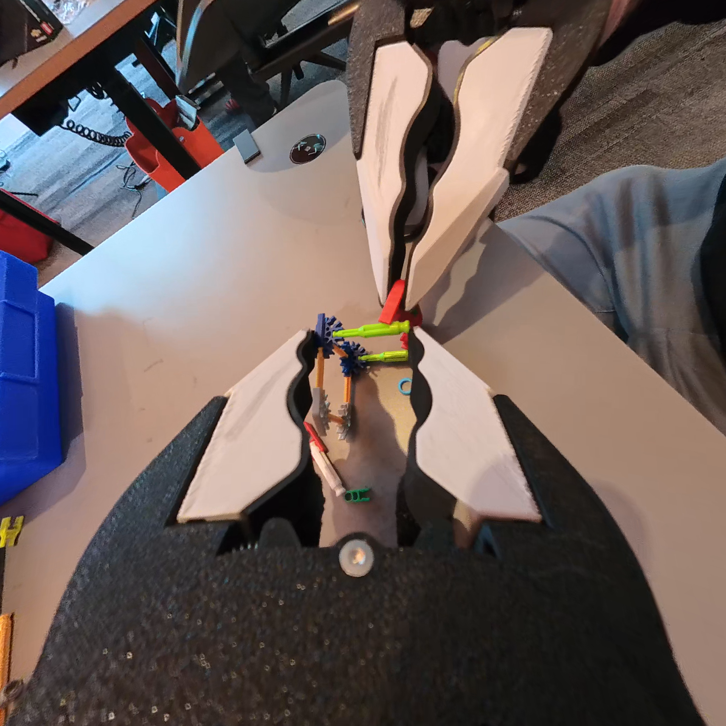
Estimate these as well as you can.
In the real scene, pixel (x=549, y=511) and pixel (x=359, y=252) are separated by 19 centimeters, point to point.
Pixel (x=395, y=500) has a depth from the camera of 16 centimeters.
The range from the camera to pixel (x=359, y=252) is 22 centimeters.
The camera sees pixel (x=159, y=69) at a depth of 163 centimeters.
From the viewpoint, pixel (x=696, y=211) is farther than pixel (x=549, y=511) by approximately 23 centimeters.
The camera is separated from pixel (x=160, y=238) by 29 centimeters.
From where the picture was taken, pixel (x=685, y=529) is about 12 centimeters away.
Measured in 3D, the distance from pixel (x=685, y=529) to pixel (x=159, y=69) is 254 centimeters.
